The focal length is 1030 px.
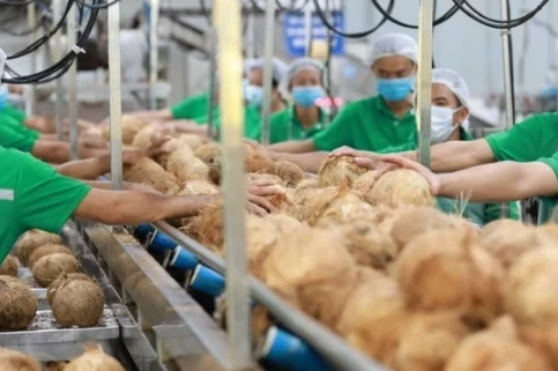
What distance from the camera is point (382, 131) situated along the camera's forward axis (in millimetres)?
5630

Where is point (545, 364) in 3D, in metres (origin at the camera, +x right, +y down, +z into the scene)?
(0.37, 0.25, 1.41)

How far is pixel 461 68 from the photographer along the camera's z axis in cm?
1550

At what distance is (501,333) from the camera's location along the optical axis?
1489 millimetres

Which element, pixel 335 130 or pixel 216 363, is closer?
pixel 216 363

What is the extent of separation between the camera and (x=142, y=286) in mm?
2742

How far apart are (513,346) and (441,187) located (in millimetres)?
1653

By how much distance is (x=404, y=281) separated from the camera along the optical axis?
67.3 inches

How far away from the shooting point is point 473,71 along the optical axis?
1546 cm

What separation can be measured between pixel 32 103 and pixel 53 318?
623cm

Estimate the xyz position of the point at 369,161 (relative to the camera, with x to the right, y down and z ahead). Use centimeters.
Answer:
(27, -7, 312)

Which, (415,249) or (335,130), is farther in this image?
(335,130)

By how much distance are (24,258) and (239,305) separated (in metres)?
2.99

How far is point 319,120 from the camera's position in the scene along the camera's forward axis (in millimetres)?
7920

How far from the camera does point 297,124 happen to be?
791 cm

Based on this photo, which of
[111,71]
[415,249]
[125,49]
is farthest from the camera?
[125,49]

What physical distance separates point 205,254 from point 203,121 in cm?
606

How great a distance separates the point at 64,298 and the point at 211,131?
371cm

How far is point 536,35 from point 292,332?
1507 cm

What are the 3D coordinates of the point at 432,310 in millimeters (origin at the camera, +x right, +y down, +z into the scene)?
(246, 200, 1641)

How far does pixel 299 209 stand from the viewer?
2913mm

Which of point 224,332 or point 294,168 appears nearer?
point 224,332

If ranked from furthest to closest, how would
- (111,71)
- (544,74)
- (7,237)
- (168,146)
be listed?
(544,74) → (168,146) → (111,71) → (7,237)
